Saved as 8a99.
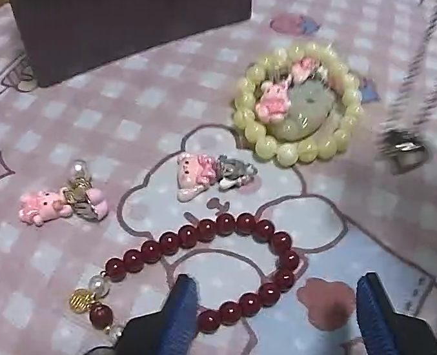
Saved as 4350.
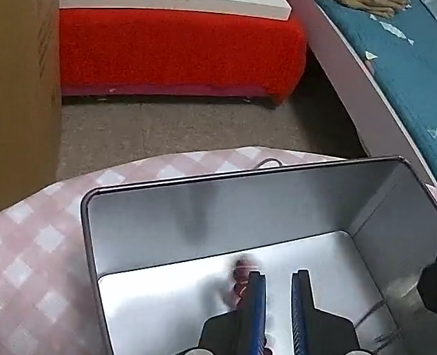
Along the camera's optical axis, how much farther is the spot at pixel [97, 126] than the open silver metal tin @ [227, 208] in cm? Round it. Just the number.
104
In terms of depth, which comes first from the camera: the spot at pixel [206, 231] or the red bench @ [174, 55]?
spot at pixel [206, 231]
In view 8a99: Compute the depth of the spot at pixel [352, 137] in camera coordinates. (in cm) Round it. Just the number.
18
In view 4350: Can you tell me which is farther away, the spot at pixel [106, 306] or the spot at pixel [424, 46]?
spot at pixel [424, 46]
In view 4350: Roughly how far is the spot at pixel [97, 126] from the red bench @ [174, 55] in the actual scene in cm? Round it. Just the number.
32
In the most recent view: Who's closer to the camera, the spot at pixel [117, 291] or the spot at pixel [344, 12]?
spot at pixel [117, 291]
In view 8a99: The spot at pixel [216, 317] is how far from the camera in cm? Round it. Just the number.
13
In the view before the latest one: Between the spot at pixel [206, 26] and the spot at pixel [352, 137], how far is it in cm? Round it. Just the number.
12
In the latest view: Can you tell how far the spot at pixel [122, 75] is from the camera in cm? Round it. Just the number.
115
